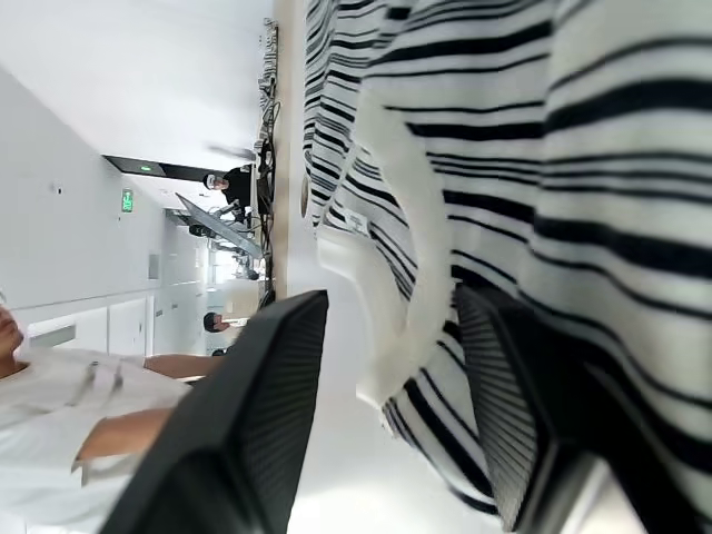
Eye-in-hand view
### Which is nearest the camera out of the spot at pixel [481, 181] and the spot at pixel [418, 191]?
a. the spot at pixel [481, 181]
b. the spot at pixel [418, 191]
a. the spot at pixel [481, 181]

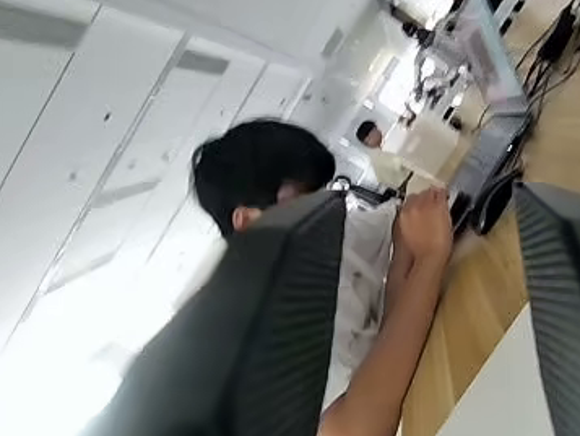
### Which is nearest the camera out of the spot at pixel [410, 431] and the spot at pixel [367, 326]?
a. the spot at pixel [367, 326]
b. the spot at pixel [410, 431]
b. the spot at pixel [410, 431]

